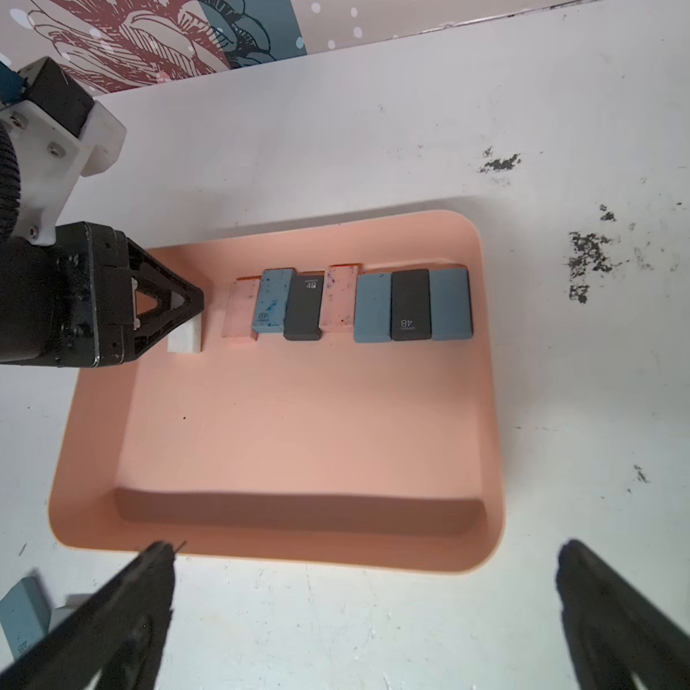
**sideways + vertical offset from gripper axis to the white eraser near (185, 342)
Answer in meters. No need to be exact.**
left: 0.14, down: 0.04

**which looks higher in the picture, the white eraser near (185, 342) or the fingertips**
the white eraser near (185, 342)

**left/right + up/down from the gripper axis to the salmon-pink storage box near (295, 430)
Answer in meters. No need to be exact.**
left: 0.05, down: 0.08

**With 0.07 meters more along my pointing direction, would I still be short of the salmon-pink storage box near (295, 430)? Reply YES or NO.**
YES

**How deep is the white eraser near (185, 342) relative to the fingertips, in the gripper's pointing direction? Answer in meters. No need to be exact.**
0.20

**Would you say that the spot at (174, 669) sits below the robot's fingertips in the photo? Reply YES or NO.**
YES

